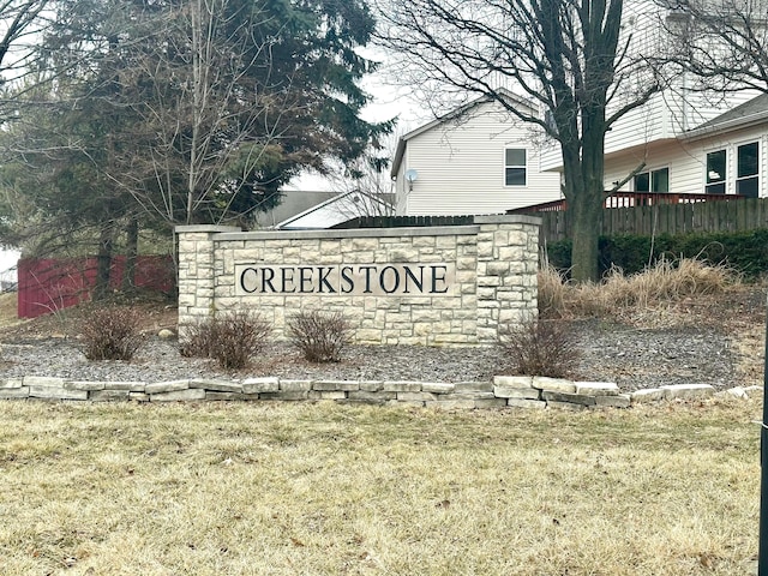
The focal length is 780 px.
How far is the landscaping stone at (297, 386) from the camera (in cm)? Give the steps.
Edge pixels: (279, 385), (311, 385)
Real size ≈ 29.9 cm
Apparent size = 311 − 279 = 32 px
Depth = focal length × real size ÷ apparent size = 780 × 29.9 ÷ 32 = 728.8 cm
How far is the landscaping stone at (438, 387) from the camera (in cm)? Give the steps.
Edge pixels: (422, 387), (453, 389)
Real size ≈ 28.9 cm
Apparent size = √((453 − 422)² + (389 − 387)²) = 31 px
Depth = focal length × real size ÷ apparent size = 780 × 28.9 ÷ 31 = 727.2 cm
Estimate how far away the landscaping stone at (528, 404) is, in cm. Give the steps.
Edge pixels: (507, 402), (546, 405)
Real size ≈ 34.8 cm
Apparent size = √((546 − 507)² + (405 − 402)²) = 39 px
Depth = focal length × real size ÷ apparent size = 780 × 34.8 ÷ 39 = 696.0 cm
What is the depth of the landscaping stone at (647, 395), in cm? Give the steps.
Edge pixels: (630, 397), (663, 393)
Real size ≈ 30.2 cm
Apparent size = √((663 − 630)² + (397 − 393)²) = 33 px
Depth = focal length × real size ÷ apparent size = 780 × 30.2 ÷ 33 = 713.8 cm
